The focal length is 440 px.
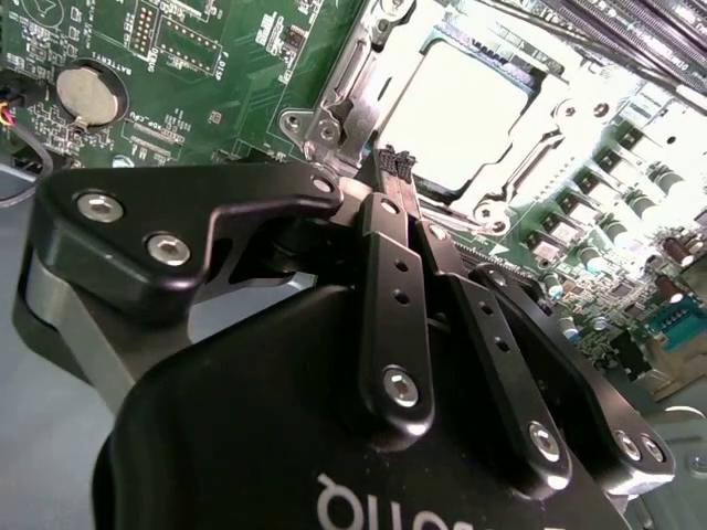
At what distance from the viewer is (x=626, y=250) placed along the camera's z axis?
19.0cm

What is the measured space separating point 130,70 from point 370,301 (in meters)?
0.125

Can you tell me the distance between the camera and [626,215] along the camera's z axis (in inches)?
7.09

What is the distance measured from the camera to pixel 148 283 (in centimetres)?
6.9

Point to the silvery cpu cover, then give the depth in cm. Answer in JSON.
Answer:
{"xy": [343, 94], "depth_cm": 14.5}

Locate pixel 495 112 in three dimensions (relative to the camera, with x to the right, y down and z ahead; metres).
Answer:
(0.049, -0.051, 0.147)

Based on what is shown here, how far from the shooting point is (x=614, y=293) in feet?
0.677

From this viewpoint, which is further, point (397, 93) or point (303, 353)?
point (397, 93)

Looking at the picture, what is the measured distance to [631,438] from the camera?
9.2 centimetres

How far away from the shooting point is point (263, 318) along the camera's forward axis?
8.0 cm

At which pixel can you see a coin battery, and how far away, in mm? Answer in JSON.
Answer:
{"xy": [87, 94], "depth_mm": 147}

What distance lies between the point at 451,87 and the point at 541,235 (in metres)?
0.077

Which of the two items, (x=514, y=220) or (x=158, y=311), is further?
(x=514, y=220)

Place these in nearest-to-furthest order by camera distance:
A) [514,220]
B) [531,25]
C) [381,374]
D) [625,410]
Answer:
[381,374]
[625,410]
[531,25]
[514,220]

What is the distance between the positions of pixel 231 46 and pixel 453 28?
0.235 feet

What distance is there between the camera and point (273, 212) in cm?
10.3

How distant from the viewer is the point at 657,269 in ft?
0.648

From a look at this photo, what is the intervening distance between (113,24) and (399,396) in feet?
0.483

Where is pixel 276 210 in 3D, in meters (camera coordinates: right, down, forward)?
(-0.017, -0.012, 0.103)
